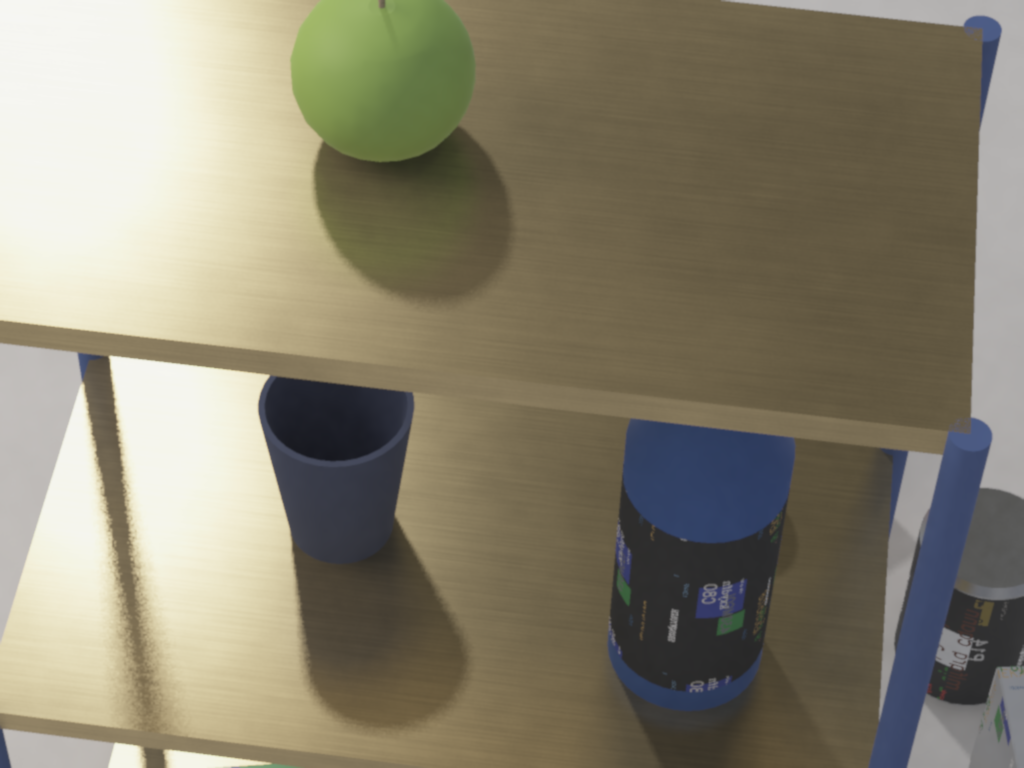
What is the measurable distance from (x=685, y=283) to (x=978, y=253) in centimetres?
77.8

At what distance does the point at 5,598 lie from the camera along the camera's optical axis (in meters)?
1.499

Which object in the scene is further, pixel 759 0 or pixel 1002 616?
pixel 759 0

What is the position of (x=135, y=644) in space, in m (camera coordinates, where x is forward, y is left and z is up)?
(1.154, 0.164, -0.113)

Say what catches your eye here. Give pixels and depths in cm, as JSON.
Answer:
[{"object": "bottle", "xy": [695, 559], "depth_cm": 105.5}]

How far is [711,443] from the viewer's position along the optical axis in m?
1.019

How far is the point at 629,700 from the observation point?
114.2 centimetres

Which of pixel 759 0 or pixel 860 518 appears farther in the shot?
pixel 759 0

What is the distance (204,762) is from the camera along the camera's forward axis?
1.419 metres

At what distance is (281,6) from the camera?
1.035 m

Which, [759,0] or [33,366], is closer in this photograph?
[33,366]

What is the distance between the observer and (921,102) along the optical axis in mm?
1009

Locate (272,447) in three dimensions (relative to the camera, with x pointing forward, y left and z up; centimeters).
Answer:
(112.6, 10.2, -2.7)

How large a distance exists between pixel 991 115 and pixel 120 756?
2.419 feet

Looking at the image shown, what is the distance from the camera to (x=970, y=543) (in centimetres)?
140.3

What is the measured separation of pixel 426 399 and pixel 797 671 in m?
0.222

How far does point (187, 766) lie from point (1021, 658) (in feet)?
1.493

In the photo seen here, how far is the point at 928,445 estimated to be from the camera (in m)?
0.913
